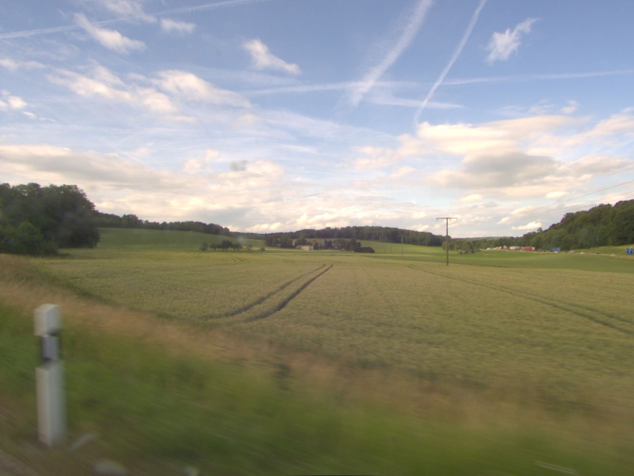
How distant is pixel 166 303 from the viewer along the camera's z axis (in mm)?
24989

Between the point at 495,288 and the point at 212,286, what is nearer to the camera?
the point at 212,286

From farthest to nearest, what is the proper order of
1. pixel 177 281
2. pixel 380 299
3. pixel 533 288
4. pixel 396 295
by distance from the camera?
pixel 533 288, pixel 177 281, pixel 396 295, pixel 380 299

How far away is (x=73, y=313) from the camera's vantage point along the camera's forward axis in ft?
23.6

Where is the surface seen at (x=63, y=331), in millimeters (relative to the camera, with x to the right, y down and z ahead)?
(-4326, 1523, 6791)

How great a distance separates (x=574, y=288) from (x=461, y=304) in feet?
73.2

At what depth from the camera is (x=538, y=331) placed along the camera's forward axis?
63.5ft

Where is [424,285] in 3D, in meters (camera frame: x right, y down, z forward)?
(11.70, 4.93, 41.92)

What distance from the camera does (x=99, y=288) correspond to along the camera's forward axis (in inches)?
1211

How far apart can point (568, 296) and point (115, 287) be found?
125 ft

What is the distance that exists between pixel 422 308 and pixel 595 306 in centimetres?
1340

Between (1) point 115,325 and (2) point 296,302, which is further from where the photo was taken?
(2) point 296,302

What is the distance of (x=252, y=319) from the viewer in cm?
2187

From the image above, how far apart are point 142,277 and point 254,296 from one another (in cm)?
1533

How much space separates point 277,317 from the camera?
2142 cm

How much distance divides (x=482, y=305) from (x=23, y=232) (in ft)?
287

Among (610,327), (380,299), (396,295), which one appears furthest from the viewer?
(396,295)

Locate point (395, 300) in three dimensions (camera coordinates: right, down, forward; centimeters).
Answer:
(559, 432, 2755)

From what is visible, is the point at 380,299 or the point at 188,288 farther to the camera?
the point at 188,288

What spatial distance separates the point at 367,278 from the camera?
49487 mm

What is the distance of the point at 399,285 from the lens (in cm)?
3972

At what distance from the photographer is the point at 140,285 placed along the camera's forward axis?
3281cm

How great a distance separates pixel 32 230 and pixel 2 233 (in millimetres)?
11352
